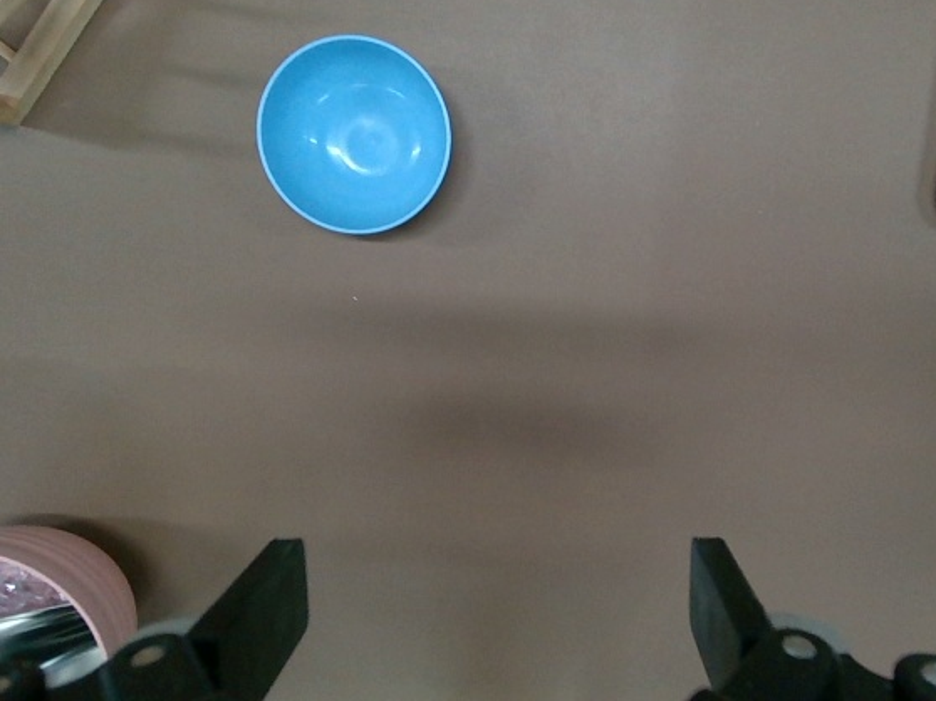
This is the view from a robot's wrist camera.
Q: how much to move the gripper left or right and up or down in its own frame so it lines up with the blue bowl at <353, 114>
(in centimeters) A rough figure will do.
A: 13 centimetres left / 18 centimetres up
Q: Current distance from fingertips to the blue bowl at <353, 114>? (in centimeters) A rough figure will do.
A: 40 centimetres
